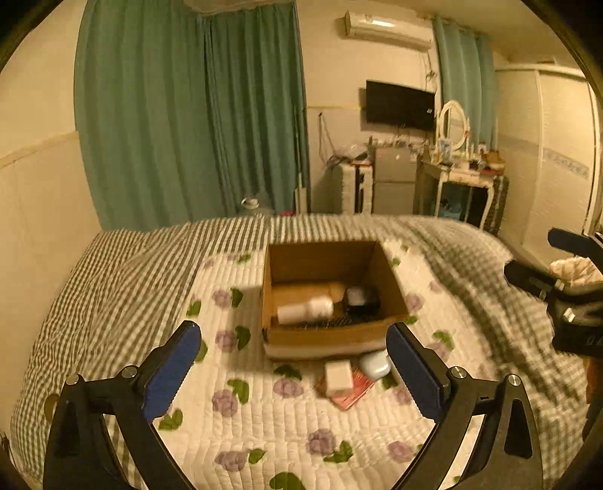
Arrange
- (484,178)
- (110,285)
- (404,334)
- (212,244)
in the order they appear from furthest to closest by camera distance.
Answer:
(484,178), (212,244), (110,285), (404,334)

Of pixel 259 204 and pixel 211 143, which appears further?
pixel 211 143

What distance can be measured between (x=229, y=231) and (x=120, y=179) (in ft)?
2.608

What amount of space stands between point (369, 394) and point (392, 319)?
12.7 centimetres

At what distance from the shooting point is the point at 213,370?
32.9 cm

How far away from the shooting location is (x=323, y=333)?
0.299 m

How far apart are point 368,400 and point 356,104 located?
2.291 meters

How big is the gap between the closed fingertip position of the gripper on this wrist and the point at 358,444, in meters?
0.254

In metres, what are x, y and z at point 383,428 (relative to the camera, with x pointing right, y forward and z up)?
(0.131, 0.249, -0.246)

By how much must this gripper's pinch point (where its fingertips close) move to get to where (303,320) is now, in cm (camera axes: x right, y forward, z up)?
(2.0, 26.9, -7.6)

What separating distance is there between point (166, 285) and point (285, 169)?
6.581 ft

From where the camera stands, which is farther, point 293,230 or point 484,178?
point 484,178

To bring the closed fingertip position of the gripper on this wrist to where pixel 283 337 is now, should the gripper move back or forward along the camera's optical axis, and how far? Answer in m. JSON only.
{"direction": "forward", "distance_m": 0.172}

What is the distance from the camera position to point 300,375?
347 mm

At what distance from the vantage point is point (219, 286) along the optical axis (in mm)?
478

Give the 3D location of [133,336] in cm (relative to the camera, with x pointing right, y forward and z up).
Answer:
(-28.0, 32.1, -13.7)

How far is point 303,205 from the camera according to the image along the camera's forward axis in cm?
238.4

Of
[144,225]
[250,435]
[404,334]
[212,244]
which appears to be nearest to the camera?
[404,334]

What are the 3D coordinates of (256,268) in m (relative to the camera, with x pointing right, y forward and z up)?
(-0.084, 0.534, -0.025)

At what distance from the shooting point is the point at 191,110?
59.43 inches

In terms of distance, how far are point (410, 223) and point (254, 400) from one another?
0.641 m

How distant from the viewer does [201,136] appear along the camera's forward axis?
1771 mm

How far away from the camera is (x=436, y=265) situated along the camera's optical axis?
1.575 feet

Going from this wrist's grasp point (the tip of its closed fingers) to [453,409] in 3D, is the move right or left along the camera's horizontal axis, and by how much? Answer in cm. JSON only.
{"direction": "right", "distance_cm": 4.8}

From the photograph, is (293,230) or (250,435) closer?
(250,435)

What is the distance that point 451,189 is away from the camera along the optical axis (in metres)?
1.959

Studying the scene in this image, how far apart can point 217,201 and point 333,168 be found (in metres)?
1.177
